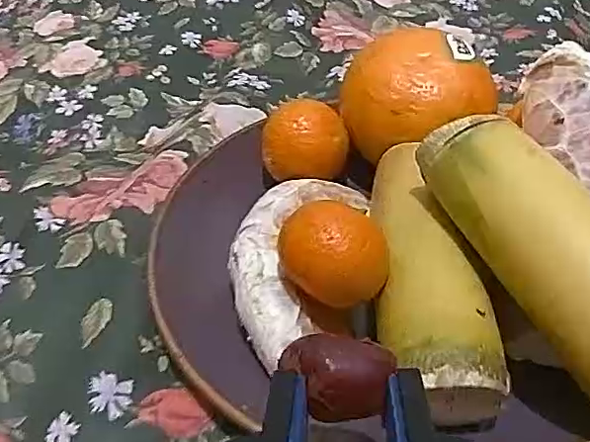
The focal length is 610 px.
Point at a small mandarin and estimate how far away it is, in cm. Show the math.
Location: (333, 253)
Edges: (315, 200), (352, 310)
Size in the image = sqrt((352 - 315)^2 + (310 - 200)^2) = 116 px
Physical size ≈ 3.3 cm
Depth = focal length * physical size / size in the image = 610 * 3.3 / 116 = 17.4 cm
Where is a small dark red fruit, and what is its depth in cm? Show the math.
Location: (338, 372)
Edges: (326, 423), (343, 336)
Size in the image = sqrt((343 - 326)^2 + (423 - 336)^2) = 89 px
Physical size ≈ 1.8 cm
Depth = focal length * physical size / size in the image = 610 * 1.8 / 89 = 12.3 cm
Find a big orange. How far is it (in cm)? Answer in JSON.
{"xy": [417, 93], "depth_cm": 22.8}
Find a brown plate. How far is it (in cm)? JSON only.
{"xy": [193, 281], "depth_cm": 19.6}
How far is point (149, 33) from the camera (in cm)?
38.9
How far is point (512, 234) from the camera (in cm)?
16.2
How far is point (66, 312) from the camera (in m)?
0.187
